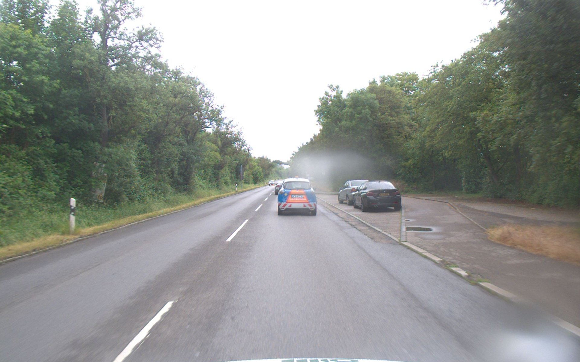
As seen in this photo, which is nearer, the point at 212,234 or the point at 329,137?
the point at 212,234

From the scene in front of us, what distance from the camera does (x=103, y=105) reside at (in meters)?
23.1

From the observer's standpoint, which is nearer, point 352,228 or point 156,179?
point 352,228

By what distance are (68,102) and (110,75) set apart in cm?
265

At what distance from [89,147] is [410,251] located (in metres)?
16.5

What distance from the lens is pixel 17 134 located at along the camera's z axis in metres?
19.7

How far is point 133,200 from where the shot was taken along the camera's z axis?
1129 inches

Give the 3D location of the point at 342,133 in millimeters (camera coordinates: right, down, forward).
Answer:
(5331, -4709, 54500)

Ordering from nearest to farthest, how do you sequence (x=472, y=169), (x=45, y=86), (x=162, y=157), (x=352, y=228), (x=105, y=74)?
(x=352, y=228) → (x=45, y=86) → (x=105, y=74) → (x=162, y=157) → (x=472, y=169)

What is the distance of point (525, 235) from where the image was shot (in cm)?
1080

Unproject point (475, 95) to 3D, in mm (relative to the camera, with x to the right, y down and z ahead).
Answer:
(12735, -5548, 34454)

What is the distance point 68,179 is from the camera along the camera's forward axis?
73.7 feet

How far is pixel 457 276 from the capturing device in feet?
26.6

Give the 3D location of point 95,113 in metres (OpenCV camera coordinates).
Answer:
(-8.46, -2.62, 20.72)

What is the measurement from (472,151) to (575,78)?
99.8ft

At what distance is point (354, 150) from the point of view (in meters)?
62.8

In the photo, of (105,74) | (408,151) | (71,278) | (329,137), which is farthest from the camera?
(329,137)

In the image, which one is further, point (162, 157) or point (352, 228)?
point (162, 157)

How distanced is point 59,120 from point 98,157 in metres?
2.45

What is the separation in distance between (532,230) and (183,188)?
113ft

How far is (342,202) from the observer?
31.8 m

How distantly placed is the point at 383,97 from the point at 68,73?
122 feet

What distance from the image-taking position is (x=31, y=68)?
60.2ft
